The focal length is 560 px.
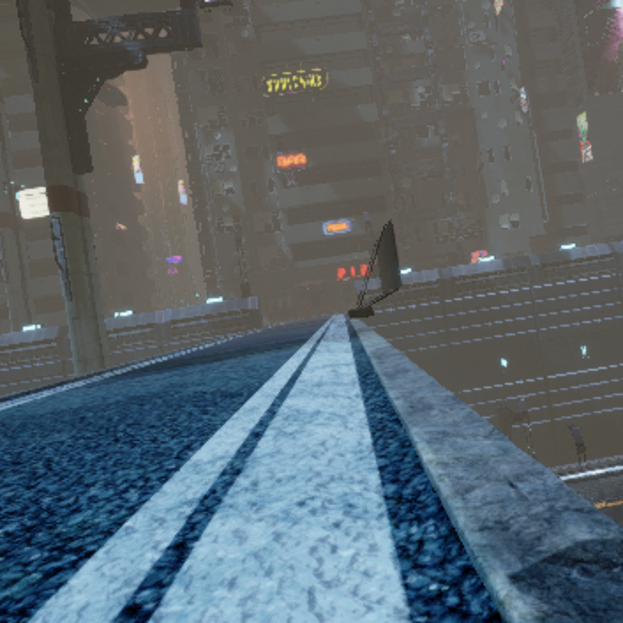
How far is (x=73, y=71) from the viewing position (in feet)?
82.8

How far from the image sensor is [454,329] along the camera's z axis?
35973 mm

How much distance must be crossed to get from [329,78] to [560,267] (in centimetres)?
2420

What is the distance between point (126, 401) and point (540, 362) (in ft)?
116

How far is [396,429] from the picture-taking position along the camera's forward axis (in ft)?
7.32

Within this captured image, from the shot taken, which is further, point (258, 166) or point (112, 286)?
point (112, 286)

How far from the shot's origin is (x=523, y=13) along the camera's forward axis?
164 ft

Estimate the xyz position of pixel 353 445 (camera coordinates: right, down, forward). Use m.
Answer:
(0.17, 0.50, 2.12)

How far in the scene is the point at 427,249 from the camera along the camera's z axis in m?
48.4

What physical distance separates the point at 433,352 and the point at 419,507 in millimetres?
35561

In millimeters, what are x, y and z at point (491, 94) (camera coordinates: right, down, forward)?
(16138, -19380, 47985)

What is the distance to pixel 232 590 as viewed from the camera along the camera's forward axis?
3.62 feet

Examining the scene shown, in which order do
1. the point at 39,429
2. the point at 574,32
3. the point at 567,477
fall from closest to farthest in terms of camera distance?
1. the point at 39,429
2. the point at 567,477
3. the point at 574,32

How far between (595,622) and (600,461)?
131 ft

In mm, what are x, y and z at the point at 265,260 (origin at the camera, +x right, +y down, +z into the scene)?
(-3625, -4506, 49391)

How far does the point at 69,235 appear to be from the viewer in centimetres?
2445

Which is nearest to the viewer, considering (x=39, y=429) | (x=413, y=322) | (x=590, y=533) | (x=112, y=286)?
(x=590, y=533)

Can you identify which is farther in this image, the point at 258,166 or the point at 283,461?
the point at 258,166

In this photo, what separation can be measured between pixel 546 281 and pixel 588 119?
19029 millimetres

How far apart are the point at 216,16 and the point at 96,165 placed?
1735 centimetres

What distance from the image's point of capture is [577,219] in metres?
49.1

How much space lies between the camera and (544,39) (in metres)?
49.5

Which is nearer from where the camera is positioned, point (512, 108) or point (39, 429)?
point (39, 429)
